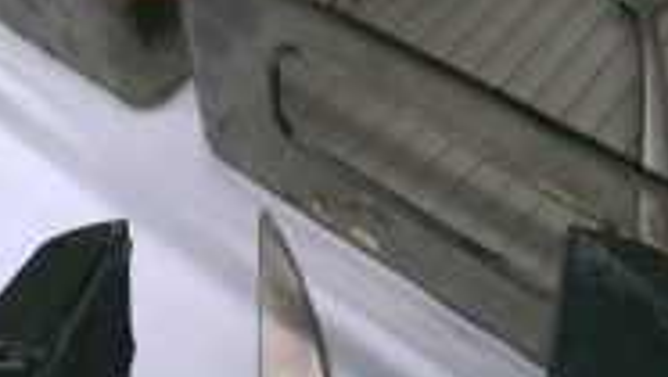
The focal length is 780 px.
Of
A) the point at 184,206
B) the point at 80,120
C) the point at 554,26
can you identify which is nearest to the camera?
the point at 184,206

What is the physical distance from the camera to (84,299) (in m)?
0.078

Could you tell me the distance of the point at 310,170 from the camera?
197mm

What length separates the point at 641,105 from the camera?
9.45 inches

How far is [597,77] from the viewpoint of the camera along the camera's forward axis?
0.817 feet

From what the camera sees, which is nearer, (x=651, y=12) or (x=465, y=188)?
(x=465, y=188)

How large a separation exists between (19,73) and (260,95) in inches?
4.34

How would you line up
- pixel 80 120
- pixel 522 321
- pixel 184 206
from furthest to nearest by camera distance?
pixel 80 120 > pixel 184 206 > pixel 522 321

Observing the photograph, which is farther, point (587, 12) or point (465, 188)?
point (587, 12)

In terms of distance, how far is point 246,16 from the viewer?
17.1 cm

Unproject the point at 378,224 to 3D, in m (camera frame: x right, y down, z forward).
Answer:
(0.011, 0.009, 0.194)

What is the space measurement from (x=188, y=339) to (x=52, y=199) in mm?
64

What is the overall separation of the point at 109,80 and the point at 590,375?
18.6cm

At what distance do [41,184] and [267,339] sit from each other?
0.283 feet

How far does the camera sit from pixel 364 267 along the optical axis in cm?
20.9

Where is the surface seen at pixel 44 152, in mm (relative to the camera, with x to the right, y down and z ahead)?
(-89, -11, 234)

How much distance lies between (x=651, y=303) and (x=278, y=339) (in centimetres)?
12.6

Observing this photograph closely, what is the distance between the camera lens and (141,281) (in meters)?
0.206

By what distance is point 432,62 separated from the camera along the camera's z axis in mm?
146

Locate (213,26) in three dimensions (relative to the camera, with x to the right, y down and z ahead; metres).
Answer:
(-0.028, -0.038, 0.182)

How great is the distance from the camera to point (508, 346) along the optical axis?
0.194m

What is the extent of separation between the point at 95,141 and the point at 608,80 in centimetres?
15.8

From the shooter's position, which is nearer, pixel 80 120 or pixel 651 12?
pixel 80 120
